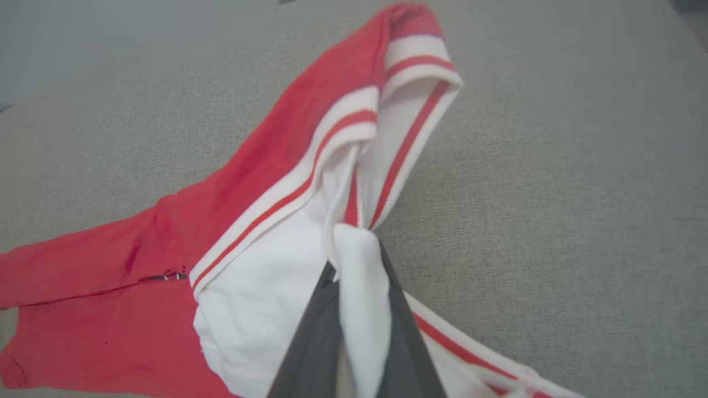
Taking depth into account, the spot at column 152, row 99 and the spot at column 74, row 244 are 6.8 in apart.
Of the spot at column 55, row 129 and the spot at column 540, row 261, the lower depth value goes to the spot at column 540, row 261.
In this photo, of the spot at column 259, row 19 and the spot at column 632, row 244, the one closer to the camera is the spot at column 632, row 244.
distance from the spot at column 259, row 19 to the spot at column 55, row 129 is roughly 12.5 in
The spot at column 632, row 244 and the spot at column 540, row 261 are 2.1 in apart.
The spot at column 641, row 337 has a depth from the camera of 5.5 in.
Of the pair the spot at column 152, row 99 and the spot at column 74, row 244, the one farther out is the spot at column 152, row 99.
